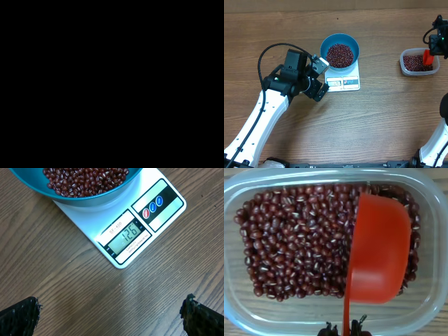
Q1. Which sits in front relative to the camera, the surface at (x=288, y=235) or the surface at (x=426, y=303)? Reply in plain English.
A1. Of the surface at (x=288, y=235) and the surface at (x=426, y=303), the lower depth value goes to the surface at (x=426, y=303).

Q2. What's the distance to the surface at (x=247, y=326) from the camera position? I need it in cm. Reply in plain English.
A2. From where the picture was taken, the surface at (x=247, y=326) is about 18.4 centimetres away.

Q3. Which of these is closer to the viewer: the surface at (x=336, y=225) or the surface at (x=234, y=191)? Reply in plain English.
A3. In this photo, of the surface at (x=336, y=225) and the surface at (x=234, y=191), the one closer to the camera is the surface at (x=234, y=191).

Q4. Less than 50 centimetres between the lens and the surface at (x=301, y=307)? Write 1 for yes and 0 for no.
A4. 1

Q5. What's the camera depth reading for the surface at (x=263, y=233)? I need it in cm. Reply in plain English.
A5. The surface at (x=263, y=233) appears at a camera distance of 19.8 centimetres.

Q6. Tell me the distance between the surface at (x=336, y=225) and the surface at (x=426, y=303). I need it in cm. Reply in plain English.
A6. The estimated distance from the surface at (x=426, y=303) to the surface at (x=336, y=225) is 8.7 centimetres.

